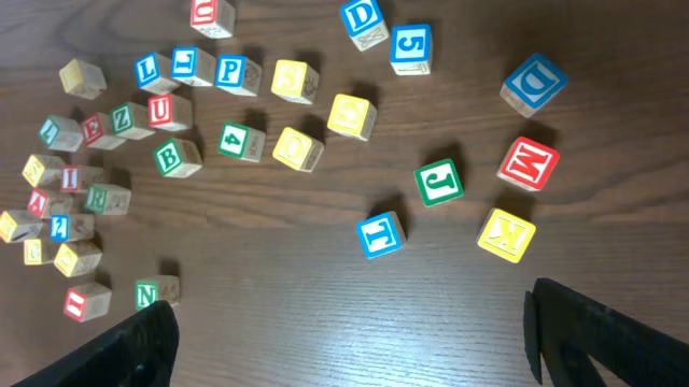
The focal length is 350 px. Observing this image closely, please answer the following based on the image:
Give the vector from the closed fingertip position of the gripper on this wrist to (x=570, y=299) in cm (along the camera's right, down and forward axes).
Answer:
(5.2, -1.1, -1.7)

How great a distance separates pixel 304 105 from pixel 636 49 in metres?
0.27

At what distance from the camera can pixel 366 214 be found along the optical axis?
0.31m

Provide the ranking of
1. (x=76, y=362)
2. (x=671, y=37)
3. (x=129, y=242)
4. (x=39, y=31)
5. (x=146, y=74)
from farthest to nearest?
(x=39, y=31)
(x=129, y=242)
(x=146, y=74)
(x=671, y=37)
(x=76, y=362)

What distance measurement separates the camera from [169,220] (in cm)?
38.4

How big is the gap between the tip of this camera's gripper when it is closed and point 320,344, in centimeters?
25.4

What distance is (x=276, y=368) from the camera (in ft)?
1.11

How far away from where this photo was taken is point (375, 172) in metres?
0.31

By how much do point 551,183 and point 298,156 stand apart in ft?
0.67

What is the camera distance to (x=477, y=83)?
286 mm

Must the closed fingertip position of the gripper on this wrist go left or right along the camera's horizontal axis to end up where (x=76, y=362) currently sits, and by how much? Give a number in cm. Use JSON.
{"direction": "left", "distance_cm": 4.9}

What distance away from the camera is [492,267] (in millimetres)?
279

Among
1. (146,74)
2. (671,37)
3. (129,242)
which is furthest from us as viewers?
(129,242)

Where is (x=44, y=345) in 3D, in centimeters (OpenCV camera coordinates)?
(-38.2, 19.8, 44.5)

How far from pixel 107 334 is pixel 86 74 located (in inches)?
17.33

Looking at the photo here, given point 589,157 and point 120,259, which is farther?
point 120,259

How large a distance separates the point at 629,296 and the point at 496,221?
4.31 inches

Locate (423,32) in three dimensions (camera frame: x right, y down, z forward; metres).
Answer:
(0.064, -0.124, 0.270)

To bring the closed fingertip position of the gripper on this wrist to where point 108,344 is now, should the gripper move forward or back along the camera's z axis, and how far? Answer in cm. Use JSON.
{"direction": "back", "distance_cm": 2.4}

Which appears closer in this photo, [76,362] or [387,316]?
[76,362]

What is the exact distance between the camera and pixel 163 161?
351mm

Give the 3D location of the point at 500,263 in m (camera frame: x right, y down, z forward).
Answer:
(0.127, 0.057, 0.277)

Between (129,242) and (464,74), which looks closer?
(464,74)

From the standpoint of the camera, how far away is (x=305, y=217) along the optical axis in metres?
0.33

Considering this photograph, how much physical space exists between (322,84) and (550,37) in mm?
192

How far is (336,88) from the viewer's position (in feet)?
1.07

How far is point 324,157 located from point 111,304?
31.7 cm
